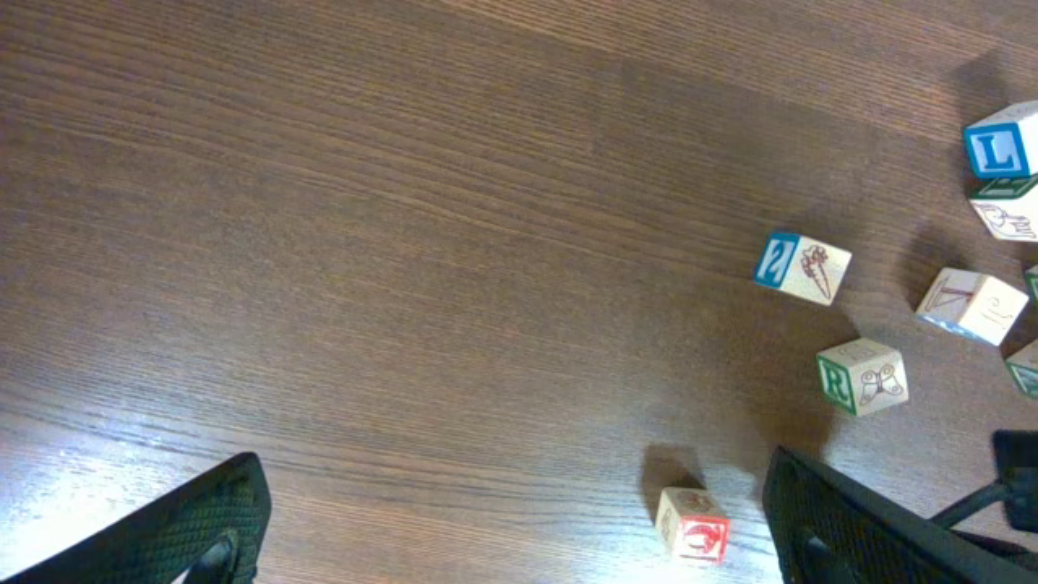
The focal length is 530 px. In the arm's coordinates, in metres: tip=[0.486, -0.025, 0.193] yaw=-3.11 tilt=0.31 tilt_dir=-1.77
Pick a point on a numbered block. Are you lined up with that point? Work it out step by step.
Numbered block: at (802, 268)
Spot straight below the gripper: (491, 300)
Gap right in the picture ~ 0.159 m
Gap up in the picture ~ 0.021 m
Picture right, in the arm's axes = (cos(yaw), sin(yaw)) = (cos(-3.11), sin(-3.11)) = (-1.000, -0.032)
Picture up, in the arm's axes = (-sin(yaw), cos(yaw)) = (0.032, -1.000)
Move = gap right * picture right + gap up * picture up = 0.159 * (-1.000, -0.032) + 0.021 * (0.032, -1.000) = (-0.158, -0.026) m
New position = tip + move = (0.486, -0.025) + (-0.158, -0.026) = (0.328, -0.051) m
Length of the move = sqrt((-0.158)**2 + (-0.026)**2) = 0.160 m
Lined up (within 0.02 m)? 0.160 >= 0.02, so no
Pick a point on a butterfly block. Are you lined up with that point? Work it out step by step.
Butterfly block: at (860, 365)
Spot straight below the gripper: (491, 300)
Gap right in the picture ~ 0.198 m
Gap up in the picture ~ -0.032 m
Picture right, in the arm's axes = (cos(yaw), sin(yaw)) = (cos(-3.11), sin(-3.11)) = (-1.000, -0.032)
Picture up, in the arm's axes = (-sin(yaw), cos(yaw)) = (0.032, -1.000)
Move = gap right * picture right + gap up * picture up = 0.198 * (-1.000, -0.032) + (-0.032) * (0.032, -1.000) = (-0.199, 0.026) m
New position = tip + move = (0.486, -0.025) + (-0.199, 0.026) = (0.287, 0.001) m
Length of the move = sqrt((-0.199)**2 + 0.026**2) = 0.201 m
Lined up (within 0.02 m)? 0.201 >= 0.02, so no
